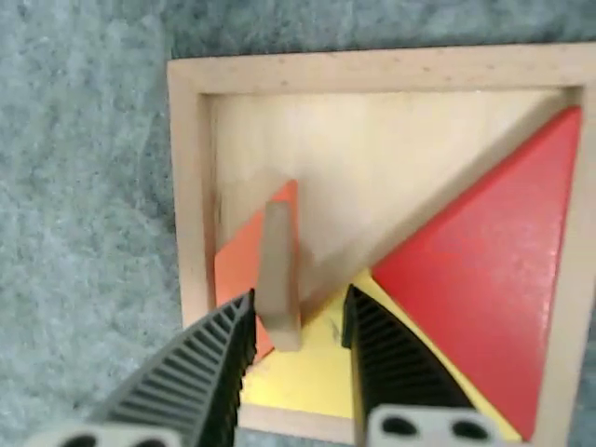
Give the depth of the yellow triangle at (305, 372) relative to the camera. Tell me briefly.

13 cm from the camera.

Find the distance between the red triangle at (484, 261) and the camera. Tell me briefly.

Depth: 11 cm.

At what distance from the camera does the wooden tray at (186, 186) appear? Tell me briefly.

Around 12 cm.

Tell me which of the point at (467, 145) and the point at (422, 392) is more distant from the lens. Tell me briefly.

The point at (467, 145) sits farther back.

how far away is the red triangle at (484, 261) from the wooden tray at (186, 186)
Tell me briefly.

~8 cm

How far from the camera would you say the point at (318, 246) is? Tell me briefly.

Somewhere near 12 cm.

